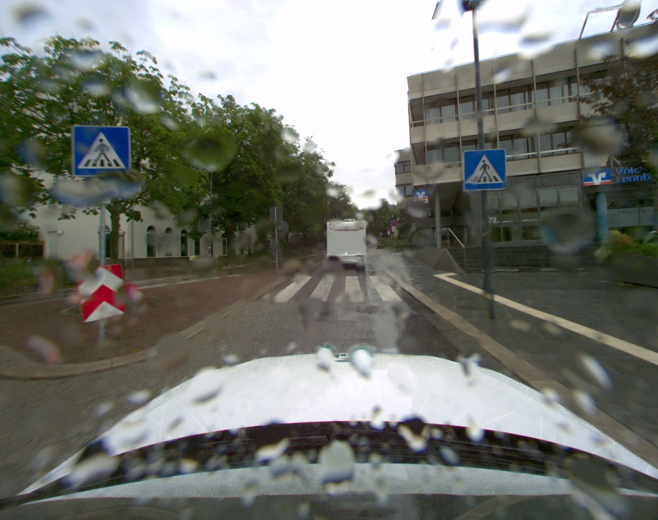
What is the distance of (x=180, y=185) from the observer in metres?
8.47

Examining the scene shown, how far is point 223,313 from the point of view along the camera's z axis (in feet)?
21.9

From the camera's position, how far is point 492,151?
528 centimetres

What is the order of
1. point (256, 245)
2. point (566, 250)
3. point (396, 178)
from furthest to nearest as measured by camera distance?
point (396, 178) > point (256, 245) > point (566, 250)

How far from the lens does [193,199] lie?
18.2m

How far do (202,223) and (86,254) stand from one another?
34.4 ft

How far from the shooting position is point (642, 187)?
15.0 meters

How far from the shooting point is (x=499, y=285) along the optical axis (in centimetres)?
816

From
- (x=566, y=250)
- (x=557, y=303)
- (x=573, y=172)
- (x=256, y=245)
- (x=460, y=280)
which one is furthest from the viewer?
(x=256, y=245)

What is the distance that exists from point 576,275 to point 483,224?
8245 mm

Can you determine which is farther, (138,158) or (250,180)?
(250,180)

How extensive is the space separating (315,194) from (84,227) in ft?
56.7

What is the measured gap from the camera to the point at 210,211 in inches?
722

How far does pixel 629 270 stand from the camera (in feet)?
24.0

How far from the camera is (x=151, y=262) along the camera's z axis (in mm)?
4745

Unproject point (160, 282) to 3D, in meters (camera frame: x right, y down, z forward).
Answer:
(-2.61, 0.33, 4.75)

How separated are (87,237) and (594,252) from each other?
28517 millimetres

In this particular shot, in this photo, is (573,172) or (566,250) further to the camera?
(573,172)

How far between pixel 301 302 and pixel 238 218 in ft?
60.4

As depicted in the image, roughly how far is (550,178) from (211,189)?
65.4 ft

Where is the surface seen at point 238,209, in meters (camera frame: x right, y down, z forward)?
(-6.11, -3.37, 20.16)

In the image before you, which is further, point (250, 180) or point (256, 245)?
point (256, 245)

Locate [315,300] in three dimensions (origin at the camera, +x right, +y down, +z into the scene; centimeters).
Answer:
(-37, 104, 789)
